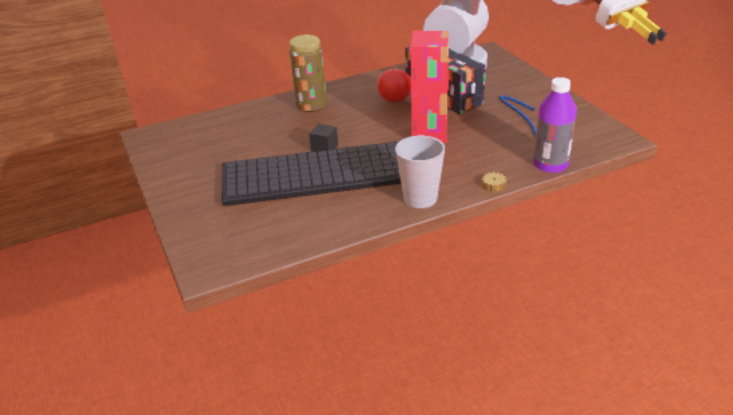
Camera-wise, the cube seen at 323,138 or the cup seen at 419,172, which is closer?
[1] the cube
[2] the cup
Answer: 2
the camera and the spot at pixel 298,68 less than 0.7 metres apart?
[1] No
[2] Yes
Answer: 1
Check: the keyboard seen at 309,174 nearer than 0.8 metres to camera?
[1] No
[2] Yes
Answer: 1
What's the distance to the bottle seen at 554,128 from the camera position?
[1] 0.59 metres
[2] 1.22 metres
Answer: 2
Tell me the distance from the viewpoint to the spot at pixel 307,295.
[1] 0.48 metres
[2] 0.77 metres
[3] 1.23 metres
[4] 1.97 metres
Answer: 4
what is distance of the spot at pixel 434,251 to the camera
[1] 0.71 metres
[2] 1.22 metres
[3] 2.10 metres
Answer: 3
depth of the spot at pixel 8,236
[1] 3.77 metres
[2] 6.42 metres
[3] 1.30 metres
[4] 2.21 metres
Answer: 4
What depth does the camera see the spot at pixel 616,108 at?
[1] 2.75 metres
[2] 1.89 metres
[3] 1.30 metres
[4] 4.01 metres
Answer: 1
